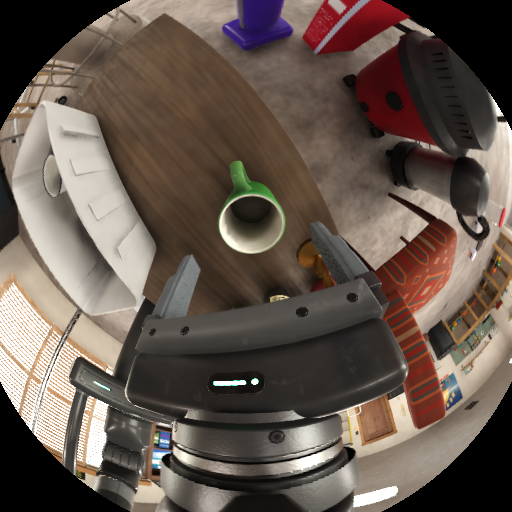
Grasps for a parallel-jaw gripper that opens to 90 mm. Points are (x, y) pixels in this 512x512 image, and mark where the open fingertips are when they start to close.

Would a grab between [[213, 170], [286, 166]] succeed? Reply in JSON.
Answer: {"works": false, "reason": "off_balance"}

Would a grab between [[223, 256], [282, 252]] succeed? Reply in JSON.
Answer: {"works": false, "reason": "misses"}

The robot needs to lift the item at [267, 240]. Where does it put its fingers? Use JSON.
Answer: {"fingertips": [[220, 200], [286, 215]]}

